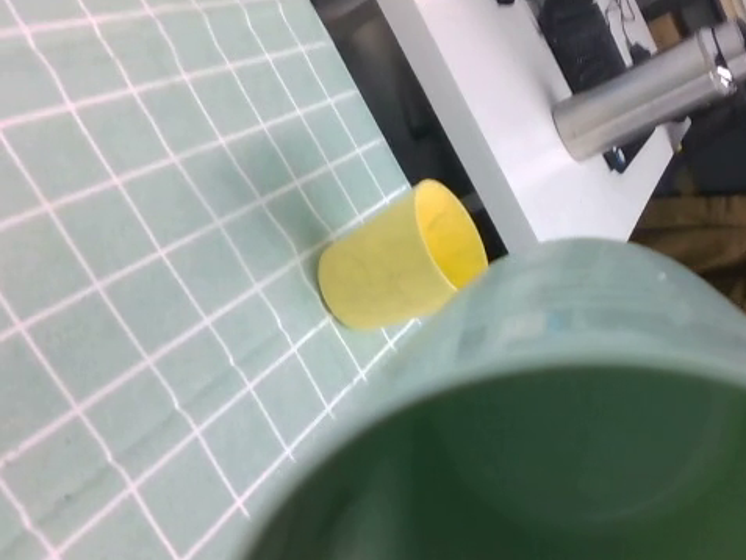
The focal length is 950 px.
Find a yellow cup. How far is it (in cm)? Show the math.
Position in the image: (401, 255)
Opposite edges: (331, 312), (471, 217)
Apparent size = sqrt((471 - 331)^2 + (312 - 217)^2) = 169 px
True size ≈ 10.3 cm
Distance = focal length * true size / apparent size = 950 * 10.3 / 169 = 57.9 cm
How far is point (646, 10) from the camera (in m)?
2.37
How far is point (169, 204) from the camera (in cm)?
48.0
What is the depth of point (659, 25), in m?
2.35
